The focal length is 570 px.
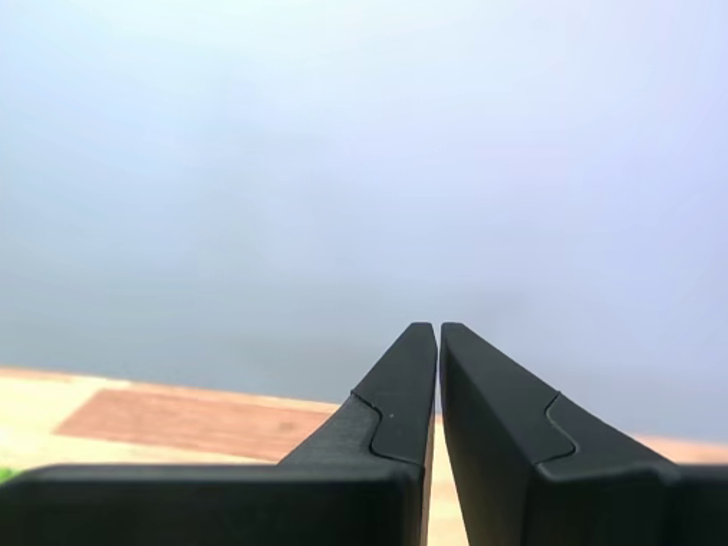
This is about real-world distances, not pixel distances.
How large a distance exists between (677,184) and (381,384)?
3.228 ft

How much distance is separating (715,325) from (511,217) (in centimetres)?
41.1

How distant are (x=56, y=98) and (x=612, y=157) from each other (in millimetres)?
996

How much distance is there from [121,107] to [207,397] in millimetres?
683

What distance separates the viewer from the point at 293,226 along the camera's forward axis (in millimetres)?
1058

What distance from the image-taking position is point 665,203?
3.008ft

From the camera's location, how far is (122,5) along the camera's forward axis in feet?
3.183

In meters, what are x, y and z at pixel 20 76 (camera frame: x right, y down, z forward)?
(-0.630, -0.361, 1.048)

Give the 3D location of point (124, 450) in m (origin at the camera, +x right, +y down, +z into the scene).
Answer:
(-0.209, 0.154, 0.511)

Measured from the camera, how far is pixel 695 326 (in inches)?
38.68

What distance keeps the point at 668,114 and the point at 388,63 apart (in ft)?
1.505

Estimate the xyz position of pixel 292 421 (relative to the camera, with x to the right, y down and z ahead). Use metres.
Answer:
(-0.067, 0.140, 0.548)

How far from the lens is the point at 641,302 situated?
3.240ft

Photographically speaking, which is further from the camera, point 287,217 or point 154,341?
point 154,341

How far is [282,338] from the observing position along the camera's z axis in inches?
45.16

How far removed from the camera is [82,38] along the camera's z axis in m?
1.003

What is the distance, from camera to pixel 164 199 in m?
1.084

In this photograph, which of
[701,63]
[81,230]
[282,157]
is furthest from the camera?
[81,230]

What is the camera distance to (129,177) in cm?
108.1

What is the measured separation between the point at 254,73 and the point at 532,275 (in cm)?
60.3

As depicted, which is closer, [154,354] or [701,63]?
[701,63]

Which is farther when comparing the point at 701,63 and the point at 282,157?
the point at 282,157

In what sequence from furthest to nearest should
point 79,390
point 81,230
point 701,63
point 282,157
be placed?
1. point 81,230
2. point 282,157
3. point 701,63
4. point 79,390
